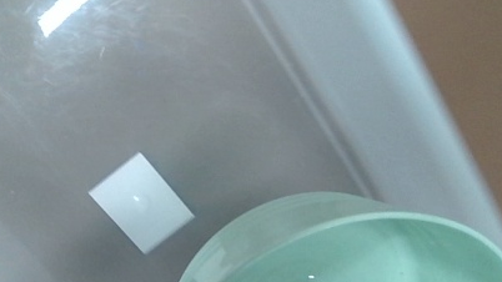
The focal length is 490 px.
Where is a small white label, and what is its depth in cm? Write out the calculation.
Location: (140, 201)
Edges: (114, 172), (168, 236)
Span in pixels = √((168 − 114)² + (236 − 172)²) = 84 px
Real span ≈ 4.7 cm
Distance = focal length × real span / span in pixels = 490 × 4.7 / 84 = 27.4 cm
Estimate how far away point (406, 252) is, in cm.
17.4
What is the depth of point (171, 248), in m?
0.268
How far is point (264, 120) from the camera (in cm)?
25.2
